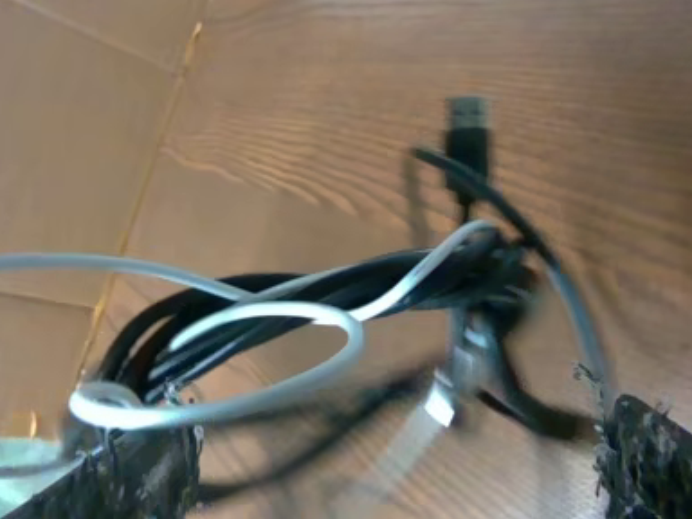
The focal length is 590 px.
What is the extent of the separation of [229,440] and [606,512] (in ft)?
1.237

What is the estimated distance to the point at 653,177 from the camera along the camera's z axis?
1.046 ft

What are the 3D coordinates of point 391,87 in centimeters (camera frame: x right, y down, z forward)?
(4.1, -15.3, 51.5)

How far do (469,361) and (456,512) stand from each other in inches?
3.76

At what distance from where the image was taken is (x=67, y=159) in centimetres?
83.2

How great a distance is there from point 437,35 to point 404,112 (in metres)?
0.070

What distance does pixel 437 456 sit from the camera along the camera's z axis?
0.390m

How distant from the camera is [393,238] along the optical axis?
18.49 inches

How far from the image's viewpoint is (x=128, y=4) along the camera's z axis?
2.710 feet

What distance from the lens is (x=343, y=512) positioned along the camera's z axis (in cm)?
44.4

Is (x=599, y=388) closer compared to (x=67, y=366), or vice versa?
(x=599, y=388)

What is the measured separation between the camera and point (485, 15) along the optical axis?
448 millimetres

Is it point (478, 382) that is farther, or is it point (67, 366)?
point (67, 366)

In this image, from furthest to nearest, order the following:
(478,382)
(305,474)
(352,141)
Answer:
(352,141) > (305,474) > (478,382)

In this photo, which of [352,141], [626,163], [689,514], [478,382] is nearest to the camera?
[689,514]

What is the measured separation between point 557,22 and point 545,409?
0.854 feet

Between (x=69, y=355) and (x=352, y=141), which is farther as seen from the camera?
(x=69, y=355)

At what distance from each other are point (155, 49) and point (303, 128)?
38.5cm

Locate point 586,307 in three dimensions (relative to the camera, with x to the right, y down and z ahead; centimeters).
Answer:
(14.1, 2.8, 33.3)

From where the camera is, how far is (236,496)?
55.1 centimetres

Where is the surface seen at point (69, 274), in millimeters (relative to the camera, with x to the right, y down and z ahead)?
(-401, 22, 877)

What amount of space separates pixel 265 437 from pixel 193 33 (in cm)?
63.1

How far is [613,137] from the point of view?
0.343 meters
